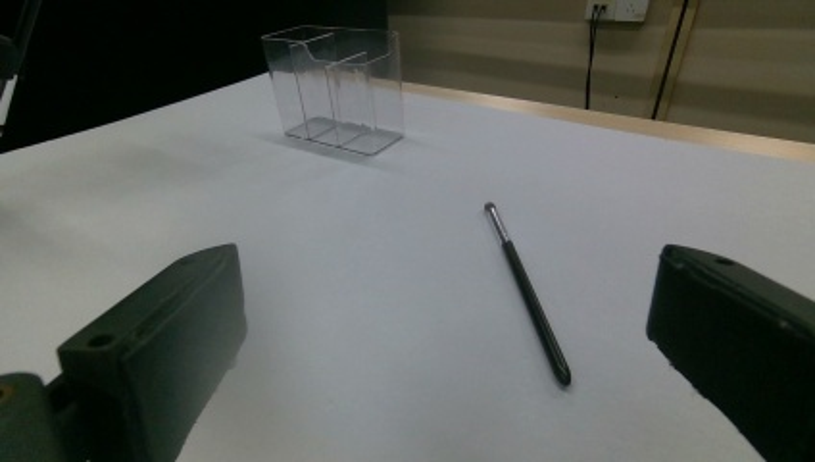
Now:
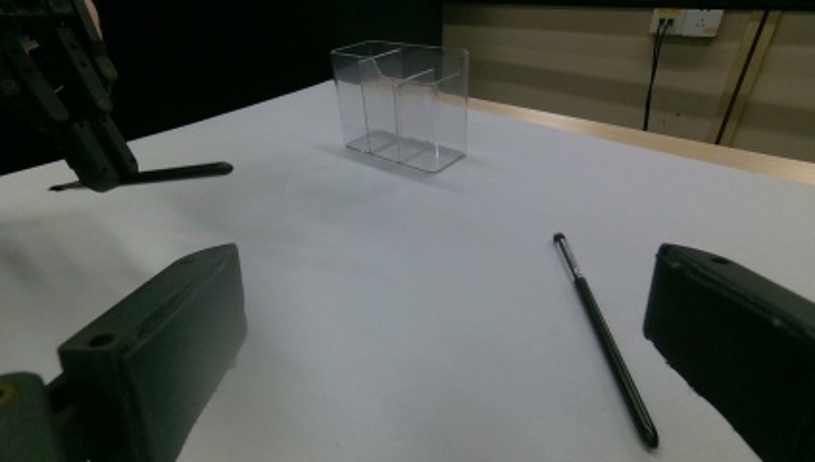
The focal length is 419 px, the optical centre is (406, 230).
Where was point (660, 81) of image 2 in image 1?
[597, 65]
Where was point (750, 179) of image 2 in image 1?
[664, 146]
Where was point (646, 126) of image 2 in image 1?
[588, 107]
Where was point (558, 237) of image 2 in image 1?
[489, 207]
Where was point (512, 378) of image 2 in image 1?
[442, 337]
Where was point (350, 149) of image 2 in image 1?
[290, 136]
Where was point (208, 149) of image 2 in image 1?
[142, 143]
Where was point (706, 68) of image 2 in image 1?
[638, 51]
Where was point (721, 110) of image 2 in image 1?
[654, 91]
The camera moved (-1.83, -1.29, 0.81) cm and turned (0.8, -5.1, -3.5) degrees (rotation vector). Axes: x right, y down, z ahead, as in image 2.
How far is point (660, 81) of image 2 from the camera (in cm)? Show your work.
Same point in image 1: (597, 65)
Lens distortion: small
With the camera's turn undone = (597, 65) rotated by (-0.8, 5.1, 3.5) degrees = (653, 78)
Disparity in x = 653 - 660 = -7 px, too small to triangulate
Estimated depth ≈ 130.1 cm
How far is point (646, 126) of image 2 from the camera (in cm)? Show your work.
Same point in image 1: (588, 107)
Lens distortion: small
With the camera's turn undone = (588, 107) rotated by (-0.8, 5.1, 3.5) degrees = (641, 121)
Disparity in x = 641 - 646 = -5 px, too small to triangulate
Estimated depth ≈ 137.7 cm
